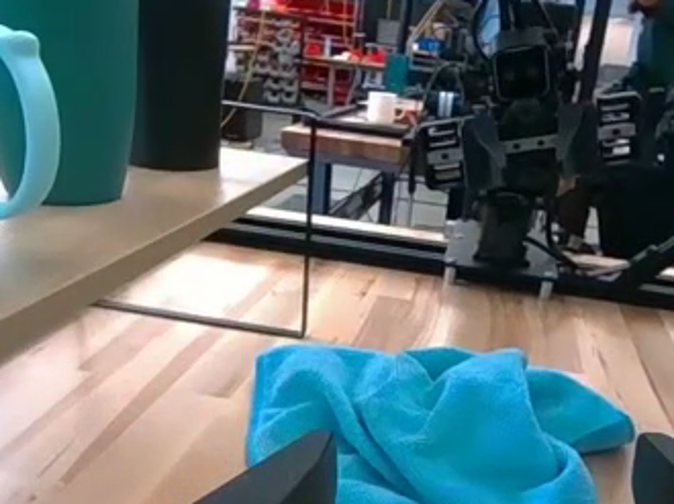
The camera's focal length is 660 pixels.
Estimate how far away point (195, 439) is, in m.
0.40
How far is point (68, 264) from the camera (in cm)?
24.3
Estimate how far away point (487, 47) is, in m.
0.58
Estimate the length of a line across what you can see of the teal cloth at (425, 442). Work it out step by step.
Actual size ≈ 22.7 cm
Endpoints: (248, 436), (605, 449)
Size in pixels = √((605 − 248)² + (449 − 436)²) = 357 px
